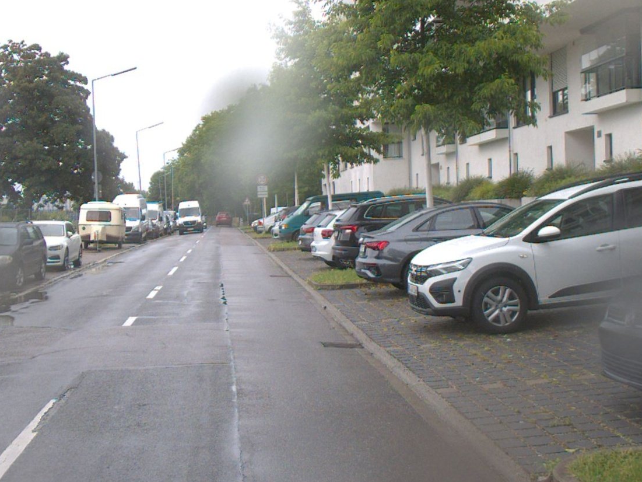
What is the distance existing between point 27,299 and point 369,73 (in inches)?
353

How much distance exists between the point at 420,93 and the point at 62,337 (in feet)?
29.3

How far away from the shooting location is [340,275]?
1999 centimetres

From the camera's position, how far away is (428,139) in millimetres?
17812

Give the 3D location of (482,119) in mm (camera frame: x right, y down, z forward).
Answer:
(3275, -2357, 19505)

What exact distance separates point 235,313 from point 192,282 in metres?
7.60

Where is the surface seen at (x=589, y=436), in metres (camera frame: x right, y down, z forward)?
(1.80, 1.25, 6.56)

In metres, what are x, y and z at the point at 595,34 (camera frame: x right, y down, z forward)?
(8.96, -6.47, 31.67)

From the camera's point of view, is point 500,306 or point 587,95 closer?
point 500,306

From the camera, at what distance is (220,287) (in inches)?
802

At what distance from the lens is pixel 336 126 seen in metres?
36.0

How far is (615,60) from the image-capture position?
31.7 metres

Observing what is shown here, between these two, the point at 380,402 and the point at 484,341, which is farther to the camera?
the point at 484,341

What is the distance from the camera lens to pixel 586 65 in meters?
32.6

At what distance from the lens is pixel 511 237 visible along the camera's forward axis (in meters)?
11.3

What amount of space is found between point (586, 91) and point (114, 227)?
22281 millimetres

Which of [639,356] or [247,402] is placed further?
[247,402]

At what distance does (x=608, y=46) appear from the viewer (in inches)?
1248

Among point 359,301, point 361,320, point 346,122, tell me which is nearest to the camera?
point 361,320

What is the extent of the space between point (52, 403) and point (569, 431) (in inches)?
159

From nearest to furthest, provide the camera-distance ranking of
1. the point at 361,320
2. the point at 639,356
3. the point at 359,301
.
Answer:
the point at 639,356 → the point at 361,320 → the point at 359,301

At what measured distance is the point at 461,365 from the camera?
9.54 m

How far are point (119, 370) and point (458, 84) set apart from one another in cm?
1323
